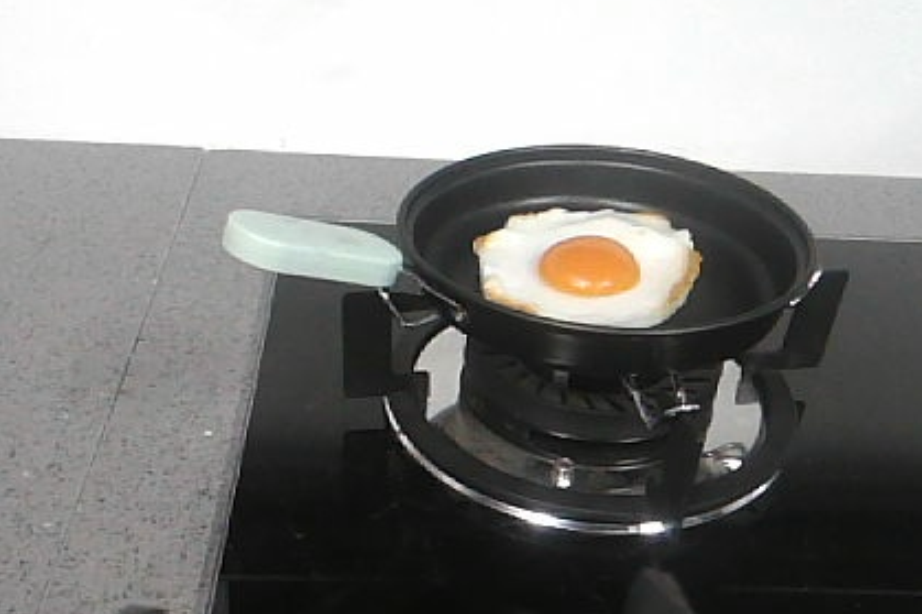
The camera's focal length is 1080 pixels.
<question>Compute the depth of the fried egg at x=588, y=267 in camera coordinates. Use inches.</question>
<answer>16.8</answer>
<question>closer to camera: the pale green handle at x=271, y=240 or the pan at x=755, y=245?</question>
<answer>pale green handle</answer>
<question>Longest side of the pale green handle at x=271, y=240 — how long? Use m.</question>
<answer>0.064</answer>
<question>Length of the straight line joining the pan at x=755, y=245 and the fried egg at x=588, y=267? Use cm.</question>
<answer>7.6</answer>
